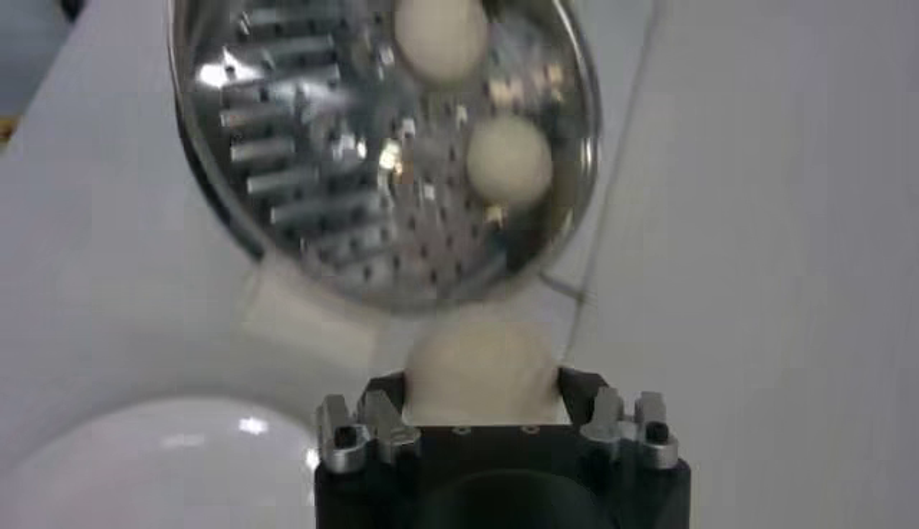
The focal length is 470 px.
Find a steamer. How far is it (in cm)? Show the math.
Pixel: (309, 158)
Edges: (188, 155), (598, 155)
Size in the image = 598 − 188 = 410 px
Actual size ≈ 30.7 cm
Distance from the camera = focal length × actual size / size in the image = 470 × 30.7 / 410 = 35.2 cm
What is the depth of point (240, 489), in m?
0.43
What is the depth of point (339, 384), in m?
0.49
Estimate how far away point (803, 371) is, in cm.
39.4
